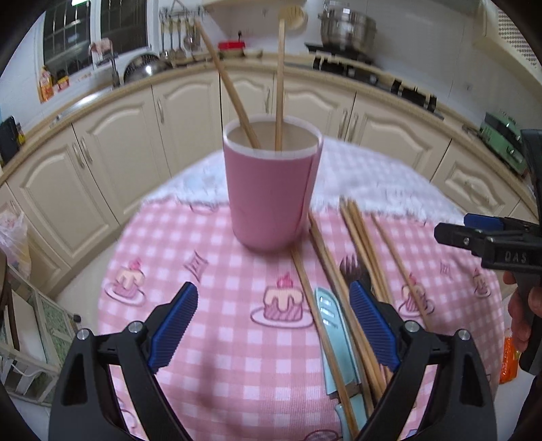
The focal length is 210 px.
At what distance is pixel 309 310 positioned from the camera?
173 mm

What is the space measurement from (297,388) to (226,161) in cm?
18.9

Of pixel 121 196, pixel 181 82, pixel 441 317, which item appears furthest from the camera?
pixel 121 196

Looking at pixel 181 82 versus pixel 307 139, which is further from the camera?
pixel 181 82

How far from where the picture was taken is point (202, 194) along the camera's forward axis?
25.8 centimetres

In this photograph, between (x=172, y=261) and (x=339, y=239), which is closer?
(x=172, y=261)

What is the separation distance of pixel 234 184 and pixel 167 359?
134mm

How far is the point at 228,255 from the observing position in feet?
0.672

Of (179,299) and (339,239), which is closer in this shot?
(179,299)

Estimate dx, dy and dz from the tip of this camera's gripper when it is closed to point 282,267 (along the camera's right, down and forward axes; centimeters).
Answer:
(0.9, 0.5, 7.0)

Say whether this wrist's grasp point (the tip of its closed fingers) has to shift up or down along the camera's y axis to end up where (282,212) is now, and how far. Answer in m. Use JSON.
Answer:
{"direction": "up", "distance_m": 0.047}

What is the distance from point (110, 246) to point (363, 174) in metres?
1.314

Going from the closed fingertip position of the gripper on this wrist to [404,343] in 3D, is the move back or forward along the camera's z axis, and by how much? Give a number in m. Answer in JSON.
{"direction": "back", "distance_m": 0.068}

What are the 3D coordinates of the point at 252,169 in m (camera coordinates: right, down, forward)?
(-0.014, -0.040, 0.142)

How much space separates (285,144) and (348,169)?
174mm

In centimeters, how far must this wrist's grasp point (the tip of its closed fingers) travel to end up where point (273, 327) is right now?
5.8

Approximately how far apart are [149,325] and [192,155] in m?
1.304

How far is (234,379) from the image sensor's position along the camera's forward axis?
0.424ft

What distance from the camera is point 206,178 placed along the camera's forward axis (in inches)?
11.03

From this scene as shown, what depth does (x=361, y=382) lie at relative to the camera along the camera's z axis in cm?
12.3

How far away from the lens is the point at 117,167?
0.802 m

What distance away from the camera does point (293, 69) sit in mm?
719

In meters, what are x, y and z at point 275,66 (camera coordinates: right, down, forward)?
(0.010, -0.740, 0.758)

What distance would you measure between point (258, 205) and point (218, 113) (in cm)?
125.0

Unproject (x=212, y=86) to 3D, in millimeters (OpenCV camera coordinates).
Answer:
(-353, -819, 982)

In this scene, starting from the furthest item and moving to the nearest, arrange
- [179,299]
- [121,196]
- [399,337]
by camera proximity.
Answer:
[121,196] → [179,299] → [399,337]

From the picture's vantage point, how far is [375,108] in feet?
2.064
